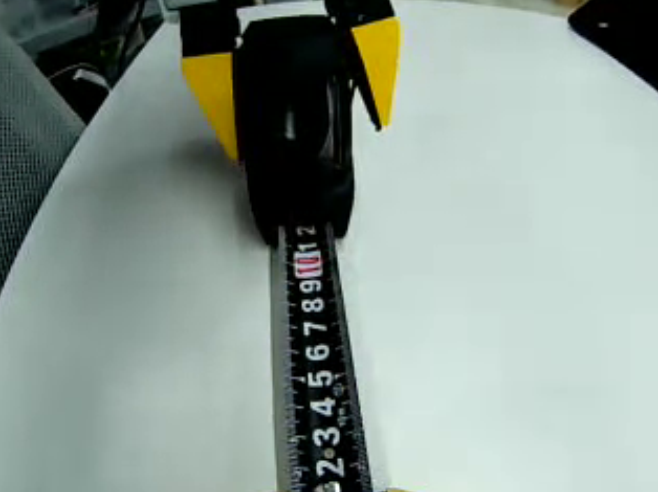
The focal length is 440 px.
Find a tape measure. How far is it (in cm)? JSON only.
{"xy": [330, 486], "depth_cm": 11.5}
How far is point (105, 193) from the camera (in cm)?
22.7
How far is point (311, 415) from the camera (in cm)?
13.0
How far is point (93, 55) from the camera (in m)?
0.841
